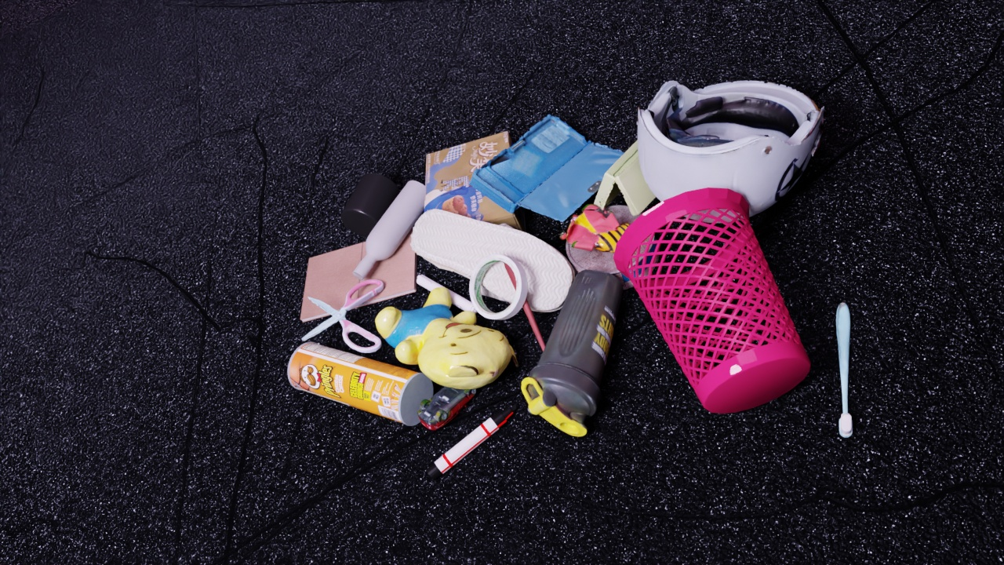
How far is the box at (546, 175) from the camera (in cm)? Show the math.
Opposite edges: (568, 124), (508, 212)
Physical span across the view: about 17.0 cm
Apparent span = sqrt((568 - 508)^2 + (212 - 124)^2) = 107 px
Focal length: about 720 px
Depth = focal length * physical span / apparent span = 720 * 17.0 / 107 = 114.4 cm
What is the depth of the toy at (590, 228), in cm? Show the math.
Opposite edges: (573, 215), (619, 240)
Physical span across the view: about 7.4 cm
Apparent span = sqrt((619 - 573)^2 + (240 - 215)^2) = 52 px
Depth = focal length * physical span / apparent span = 720 * 7.4 / 52 = 102.5 cm
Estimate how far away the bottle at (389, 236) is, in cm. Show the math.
Opposite edges: (424, 184), (357, 278)
Physical span across the view: about 19.5 cm
Apparent span = sqrt((424 - 357)^2 + (278 - 184)^2) = 115 px
Depth = focal length * physical span / apparent span = 720 * 19.5 / 115 = 122.1 cm
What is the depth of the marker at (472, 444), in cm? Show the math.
Opposite edges: (428, 475), (511, 408)
Physical span across the view: about 14.2 cm
Apparent span = sqrt((511 - 428)^2 + (475 - 408)^2) = 107 px
Depth = focal length * physical span / apparent span = 720 * 14.2 / 107 = 95.6 cm
